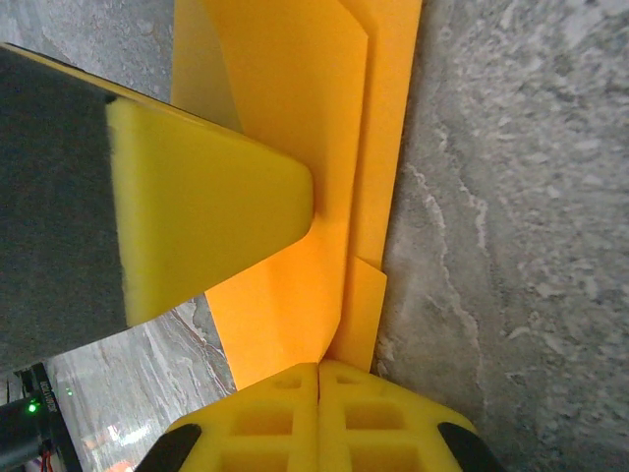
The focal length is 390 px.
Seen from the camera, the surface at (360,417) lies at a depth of 72 mm.
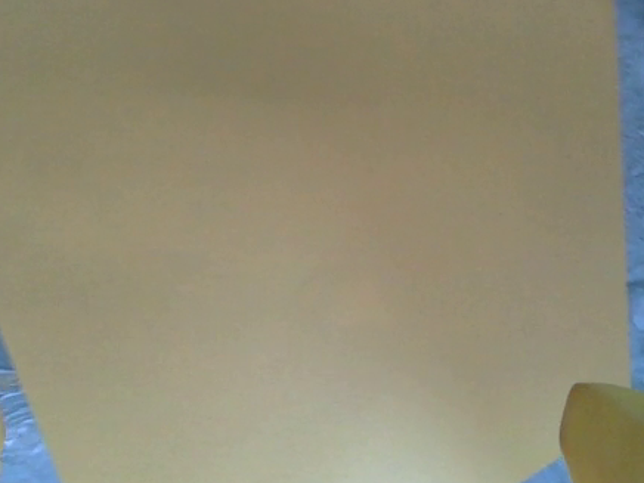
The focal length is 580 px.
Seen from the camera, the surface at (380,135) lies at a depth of 156 mm.
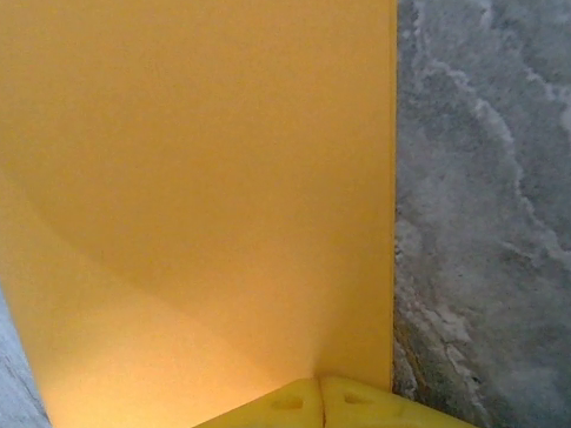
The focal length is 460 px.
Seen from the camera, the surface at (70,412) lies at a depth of 151 mm.
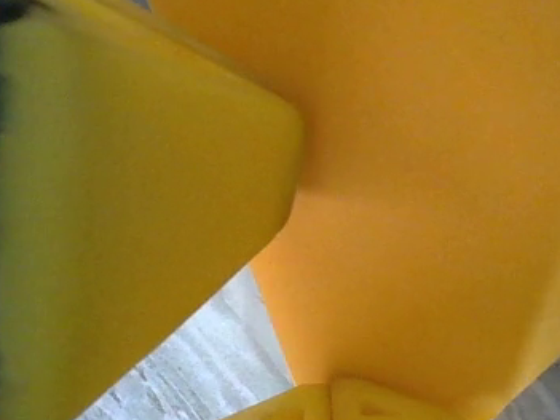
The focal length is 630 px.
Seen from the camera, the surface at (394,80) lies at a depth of 71 mm.
